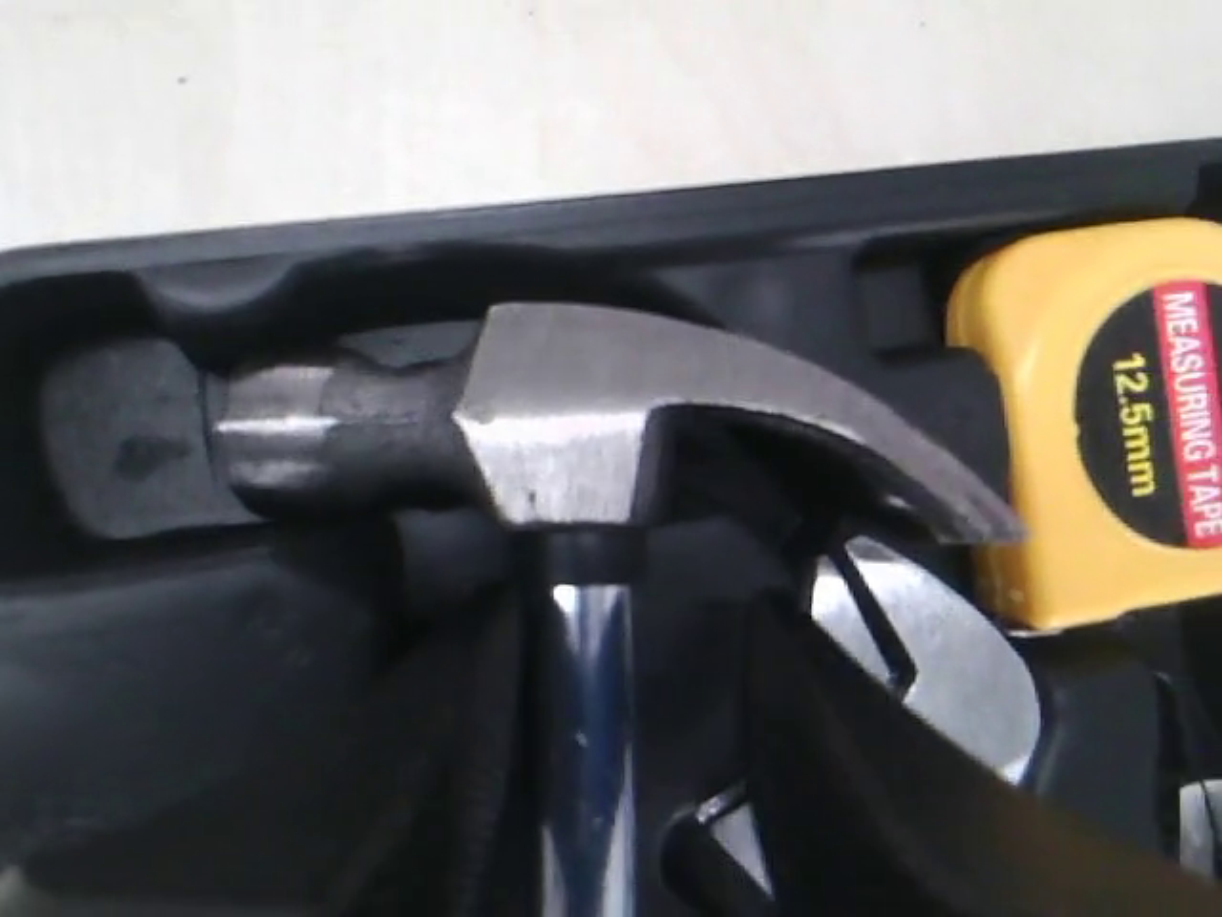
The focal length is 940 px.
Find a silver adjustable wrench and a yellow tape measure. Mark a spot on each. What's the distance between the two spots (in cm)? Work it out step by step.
Silver adjustable wrench: pixel (936, 667), depth ≈ 13.7 cm
Yellow tape measure: pixel (1098, 421), depth ≈ 14.5 cm
Offset across the image ≈ 4.5 cm
Depth offset = 14.5 − 13.7 = 0.8 cm
Straight-line distance = √(offset across the image² + depth offset²) = √(4.5² + 0.8²) = 4.6 cm
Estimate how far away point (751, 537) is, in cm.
14.1
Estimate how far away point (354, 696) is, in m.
0.122
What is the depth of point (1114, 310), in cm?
14.6
